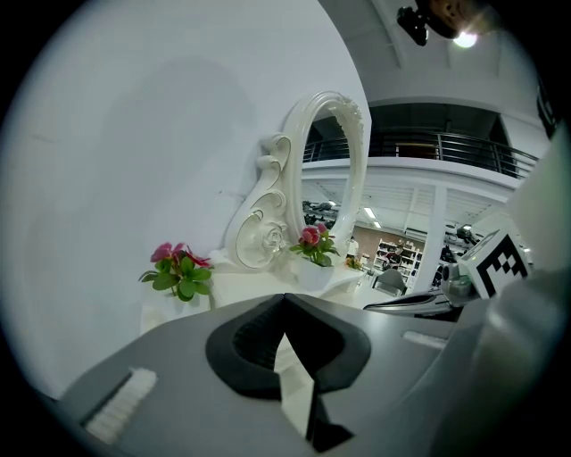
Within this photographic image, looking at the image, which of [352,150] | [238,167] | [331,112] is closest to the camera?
[238,167]

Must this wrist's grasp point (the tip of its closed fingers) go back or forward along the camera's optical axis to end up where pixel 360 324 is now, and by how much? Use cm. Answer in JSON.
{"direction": "back", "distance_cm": 5.6}

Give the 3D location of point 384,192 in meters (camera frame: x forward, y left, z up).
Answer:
(2.900, -2.512, 0.901)

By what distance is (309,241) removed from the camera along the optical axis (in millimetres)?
303

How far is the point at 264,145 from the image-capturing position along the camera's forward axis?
0.898 ft

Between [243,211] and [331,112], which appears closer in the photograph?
[243,211]

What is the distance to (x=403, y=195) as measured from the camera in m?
2.58

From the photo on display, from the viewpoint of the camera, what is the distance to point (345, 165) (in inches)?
108.50

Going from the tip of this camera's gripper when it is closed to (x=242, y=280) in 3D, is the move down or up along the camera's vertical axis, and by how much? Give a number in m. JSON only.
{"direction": "down", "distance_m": 0.052}

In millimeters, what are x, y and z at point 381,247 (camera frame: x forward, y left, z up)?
(5296, -4314, -894)

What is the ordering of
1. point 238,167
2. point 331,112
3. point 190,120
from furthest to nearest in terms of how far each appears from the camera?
point 331,112
point 238,167
point 190,120

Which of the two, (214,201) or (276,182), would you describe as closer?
(214,201)

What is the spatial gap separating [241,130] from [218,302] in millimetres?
317

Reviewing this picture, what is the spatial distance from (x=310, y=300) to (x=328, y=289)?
287 millimetres

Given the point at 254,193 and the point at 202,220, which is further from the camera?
the point at 254,193

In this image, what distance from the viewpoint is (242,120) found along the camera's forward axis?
228mm

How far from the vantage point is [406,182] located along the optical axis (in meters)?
2.05

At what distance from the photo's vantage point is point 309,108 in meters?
0.29

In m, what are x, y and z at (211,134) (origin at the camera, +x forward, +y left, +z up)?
(0.198, 0.134, 0.171)

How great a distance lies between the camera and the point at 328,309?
0.248 feet

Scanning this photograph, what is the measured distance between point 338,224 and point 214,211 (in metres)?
0.54

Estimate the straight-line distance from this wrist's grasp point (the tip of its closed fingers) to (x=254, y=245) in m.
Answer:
0.19

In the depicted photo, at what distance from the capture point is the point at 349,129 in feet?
1.67

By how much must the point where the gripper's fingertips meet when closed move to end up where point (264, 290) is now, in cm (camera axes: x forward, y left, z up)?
(13.1, 4.8, -6.6)

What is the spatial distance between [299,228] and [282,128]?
0.861 feet

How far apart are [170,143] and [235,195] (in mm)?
153

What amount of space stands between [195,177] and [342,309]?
0.891 feet
